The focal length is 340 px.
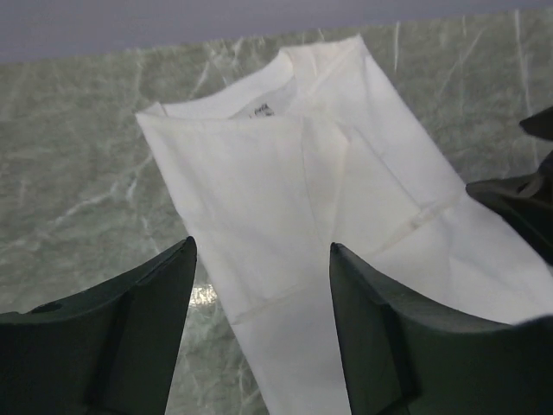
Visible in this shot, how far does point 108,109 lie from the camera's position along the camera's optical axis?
0.33 m

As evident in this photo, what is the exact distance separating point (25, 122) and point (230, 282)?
0.807 feet

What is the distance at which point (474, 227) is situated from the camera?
321 mm

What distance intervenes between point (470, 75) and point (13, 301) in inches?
19.38

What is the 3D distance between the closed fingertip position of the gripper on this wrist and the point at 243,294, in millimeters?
152

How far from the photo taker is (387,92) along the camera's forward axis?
0.35 meters

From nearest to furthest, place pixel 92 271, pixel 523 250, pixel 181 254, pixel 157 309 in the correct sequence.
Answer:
1. pixel 157 309
2. pixel 181 254
3. pixel 92 271
4. pixel 523 250

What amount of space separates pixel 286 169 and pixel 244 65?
122mm

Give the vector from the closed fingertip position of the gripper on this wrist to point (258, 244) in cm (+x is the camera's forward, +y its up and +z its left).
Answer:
(15.3, -1.3, 0.9)

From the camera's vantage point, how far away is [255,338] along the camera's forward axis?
0.925 feet

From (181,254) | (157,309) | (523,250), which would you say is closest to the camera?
(157,309)

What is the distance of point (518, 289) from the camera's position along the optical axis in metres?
0.31

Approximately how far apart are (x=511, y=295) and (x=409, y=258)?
0.328 feet

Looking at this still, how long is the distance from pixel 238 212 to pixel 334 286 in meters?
0.18

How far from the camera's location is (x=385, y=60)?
1.192 feet

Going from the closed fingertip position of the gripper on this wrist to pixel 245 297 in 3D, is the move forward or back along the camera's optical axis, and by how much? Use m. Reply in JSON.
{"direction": "forward", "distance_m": 0.140}

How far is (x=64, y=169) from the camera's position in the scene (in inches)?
12.08

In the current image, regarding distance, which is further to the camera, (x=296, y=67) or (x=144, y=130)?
(x=296, y=67)

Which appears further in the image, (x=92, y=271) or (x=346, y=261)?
(x=92, y=271)

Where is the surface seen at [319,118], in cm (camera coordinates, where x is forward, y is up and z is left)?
(33.9, 9.1, -4.4)

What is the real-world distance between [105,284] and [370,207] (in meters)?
0.26

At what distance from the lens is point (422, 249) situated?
1.024ft

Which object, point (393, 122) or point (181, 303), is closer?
point (181, 303)

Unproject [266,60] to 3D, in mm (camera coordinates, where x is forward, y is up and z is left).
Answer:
(352, 156, 9)

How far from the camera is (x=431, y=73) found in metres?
0.36

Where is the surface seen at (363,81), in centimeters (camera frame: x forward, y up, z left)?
(35.3, 13.4, -9.2)

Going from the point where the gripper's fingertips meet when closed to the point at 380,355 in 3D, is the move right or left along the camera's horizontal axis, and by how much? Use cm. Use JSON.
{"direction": "right", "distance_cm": 3.0}
